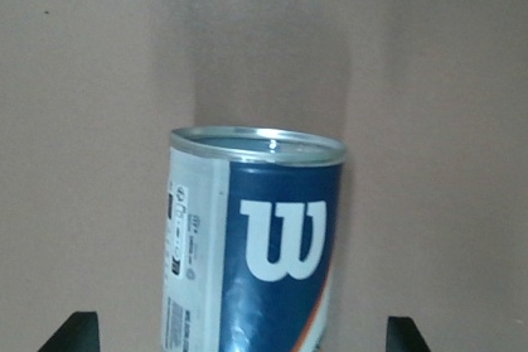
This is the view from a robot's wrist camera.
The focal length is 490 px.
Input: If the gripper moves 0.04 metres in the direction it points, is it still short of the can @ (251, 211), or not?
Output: no
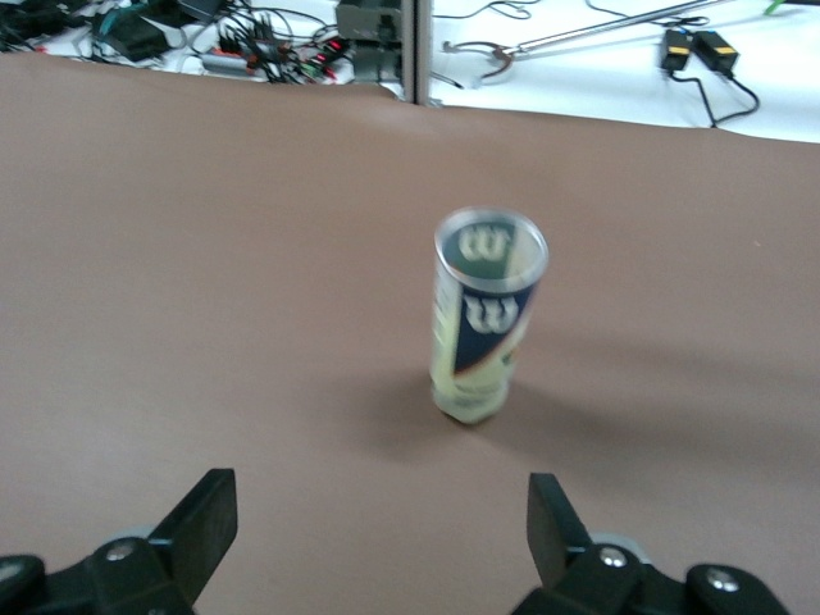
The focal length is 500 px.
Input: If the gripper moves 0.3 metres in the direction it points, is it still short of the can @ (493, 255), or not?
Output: no
